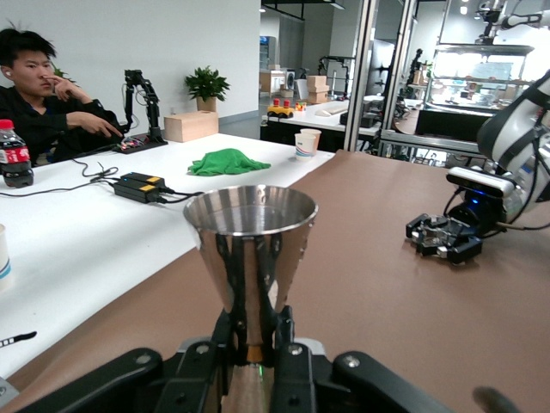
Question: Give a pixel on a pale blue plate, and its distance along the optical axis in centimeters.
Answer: Pale blue plate not found.

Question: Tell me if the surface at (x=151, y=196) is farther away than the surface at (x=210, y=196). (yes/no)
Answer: Yes.

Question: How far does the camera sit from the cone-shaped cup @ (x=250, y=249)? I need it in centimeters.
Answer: 10.3 cm.

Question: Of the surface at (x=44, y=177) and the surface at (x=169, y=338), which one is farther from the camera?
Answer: The surface at (x=44, y=177).

